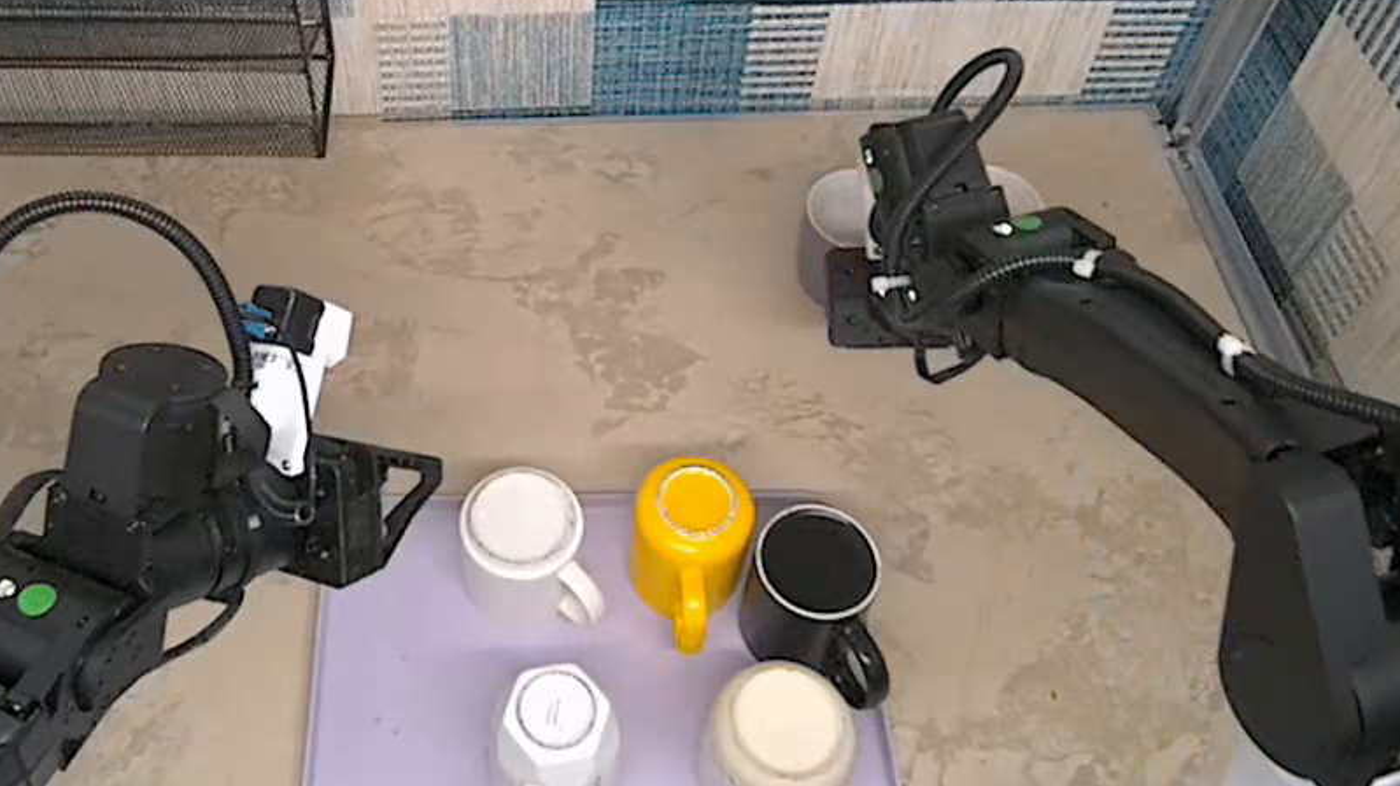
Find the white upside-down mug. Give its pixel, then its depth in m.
(519, 533), 0.886 m
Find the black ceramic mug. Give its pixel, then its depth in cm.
(815, 568), 84.8 cm
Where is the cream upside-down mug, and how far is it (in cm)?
(782, 734), 78.8 cm
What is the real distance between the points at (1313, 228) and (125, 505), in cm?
99.1
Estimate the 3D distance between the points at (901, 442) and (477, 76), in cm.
50.1
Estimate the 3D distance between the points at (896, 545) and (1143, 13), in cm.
56.0
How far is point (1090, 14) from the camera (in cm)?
119.1
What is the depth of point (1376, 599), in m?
0.494
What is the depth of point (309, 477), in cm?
66.4
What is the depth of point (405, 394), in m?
1.057
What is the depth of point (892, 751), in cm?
85.9
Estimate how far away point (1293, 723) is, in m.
0.512
